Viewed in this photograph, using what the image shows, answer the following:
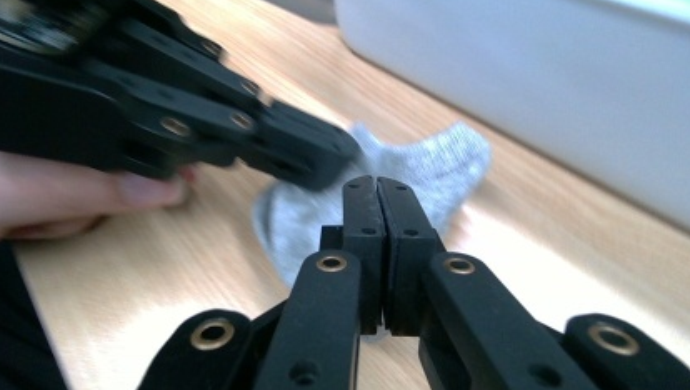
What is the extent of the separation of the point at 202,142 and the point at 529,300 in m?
0.131

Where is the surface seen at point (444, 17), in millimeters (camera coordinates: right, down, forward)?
(44, -79, 161)

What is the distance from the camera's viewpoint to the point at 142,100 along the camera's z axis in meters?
0.104

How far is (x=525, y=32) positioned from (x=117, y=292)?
0.642 feet

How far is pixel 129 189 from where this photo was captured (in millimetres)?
117

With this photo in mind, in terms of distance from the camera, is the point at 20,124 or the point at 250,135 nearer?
the point at 20,124

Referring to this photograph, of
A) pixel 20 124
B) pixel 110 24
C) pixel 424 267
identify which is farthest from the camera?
pixel 110 24

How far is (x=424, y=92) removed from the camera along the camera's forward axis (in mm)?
207

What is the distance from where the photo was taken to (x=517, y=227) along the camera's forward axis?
0.511ft

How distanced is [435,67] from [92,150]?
0.506 feet

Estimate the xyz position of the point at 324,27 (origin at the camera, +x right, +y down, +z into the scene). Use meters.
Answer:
(-0.015, -0.117, 0.252)

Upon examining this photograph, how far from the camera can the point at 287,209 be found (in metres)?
0.136

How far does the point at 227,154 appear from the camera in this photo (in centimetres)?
12.0

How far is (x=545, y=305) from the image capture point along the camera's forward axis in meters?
0.136

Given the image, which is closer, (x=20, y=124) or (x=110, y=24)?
(x=20, y=124)

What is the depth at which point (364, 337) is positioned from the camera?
134 millimetres

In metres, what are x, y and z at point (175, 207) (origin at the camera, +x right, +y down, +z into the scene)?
(-0.082, 0.006, 0.174)

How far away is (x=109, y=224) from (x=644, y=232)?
0.238m

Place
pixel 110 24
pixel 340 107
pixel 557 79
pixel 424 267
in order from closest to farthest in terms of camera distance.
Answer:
pixel 424 267, pixel 110 24, pixel 557 79, pixel 340 107

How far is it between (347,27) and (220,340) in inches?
8.07

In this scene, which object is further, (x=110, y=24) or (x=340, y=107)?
(x=340, y=107)

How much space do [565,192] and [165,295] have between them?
18.0 cm

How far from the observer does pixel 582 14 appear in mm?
119
